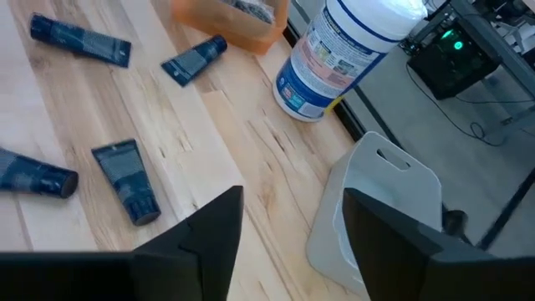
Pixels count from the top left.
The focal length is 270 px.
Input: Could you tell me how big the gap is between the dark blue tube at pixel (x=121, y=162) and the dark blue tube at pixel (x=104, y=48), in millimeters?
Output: 116
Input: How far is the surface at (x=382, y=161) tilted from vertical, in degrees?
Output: 5
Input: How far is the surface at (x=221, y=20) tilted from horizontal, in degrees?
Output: 87
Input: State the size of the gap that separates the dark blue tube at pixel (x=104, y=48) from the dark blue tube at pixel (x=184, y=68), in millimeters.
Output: 41
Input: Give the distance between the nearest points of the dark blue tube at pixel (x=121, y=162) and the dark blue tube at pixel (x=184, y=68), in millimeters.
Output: 112
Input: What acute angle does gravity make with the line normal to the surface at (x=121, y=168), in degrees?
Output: 17
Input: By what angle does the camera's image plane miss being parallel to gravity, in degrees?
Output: 53
